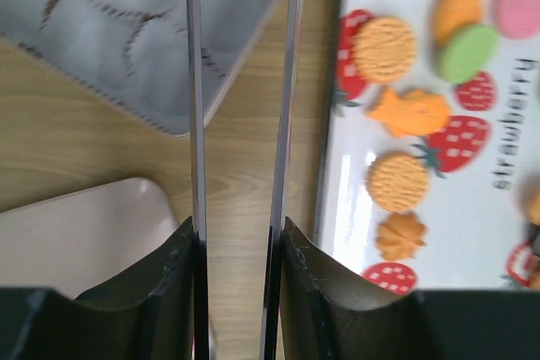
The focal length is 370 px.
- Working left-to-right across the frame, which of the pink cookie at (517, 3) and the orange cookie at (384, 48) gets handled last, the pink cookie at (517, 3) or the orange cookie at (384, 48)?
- The pink cookie.
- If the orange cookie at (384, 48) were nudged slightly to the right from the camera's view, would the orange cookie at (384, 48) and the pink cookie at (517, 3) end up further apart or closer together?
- Closer together.
